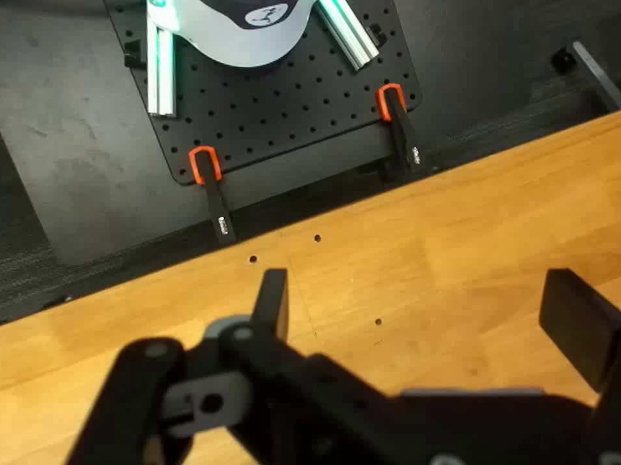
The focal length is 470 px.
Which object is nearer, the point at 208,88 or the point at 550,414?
the point at 550,414

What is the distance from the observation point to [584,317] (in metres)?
0.13

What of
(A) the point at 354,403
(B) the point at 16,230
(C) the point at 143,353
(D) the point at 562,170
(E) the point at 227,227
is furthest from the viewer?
(B) the point at 16,230

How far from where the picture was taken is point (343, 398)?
0.09 m

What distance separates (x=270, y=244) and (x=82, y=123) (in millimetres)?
247

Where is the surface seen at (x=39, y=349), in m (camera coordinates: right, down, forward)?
(-0.302, 0.130, 0.545)

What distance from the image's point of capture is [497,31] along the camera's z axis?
24.18 inches

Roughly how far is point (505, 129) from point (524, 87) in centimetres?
95.3

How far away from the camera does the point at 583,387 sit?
2.114 ft

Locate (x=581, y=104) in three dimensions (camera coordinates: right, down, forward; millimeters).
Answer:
(900, -427, 1534)

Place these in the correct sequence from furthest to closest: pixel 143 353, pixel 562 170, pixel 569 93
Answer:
pixel 569 93 > pixel 562 170 > pixel 143 353

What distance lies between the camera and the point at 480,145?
4.887ft

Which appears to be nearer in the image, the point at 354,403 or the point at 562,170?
the point at 354,403

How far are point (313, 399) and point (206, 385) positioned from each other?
36 millimetres

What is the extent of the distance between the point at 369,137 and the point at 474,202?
0.16m

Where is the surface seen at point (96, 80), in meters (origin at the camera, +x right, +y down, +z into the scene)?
(-0.235, -0.168, 0.537)

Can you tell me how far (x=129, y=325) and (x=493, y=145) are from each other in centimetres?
129.2

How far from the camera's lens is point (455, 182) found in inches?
23.71

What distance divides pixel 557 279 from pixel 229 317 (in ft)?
1.51

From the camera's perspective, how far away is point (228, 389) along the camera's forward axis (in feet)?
0.37

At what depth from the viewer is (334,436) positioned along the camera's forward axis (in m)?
0.08

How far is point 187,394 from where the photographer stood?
10.8 centimetres
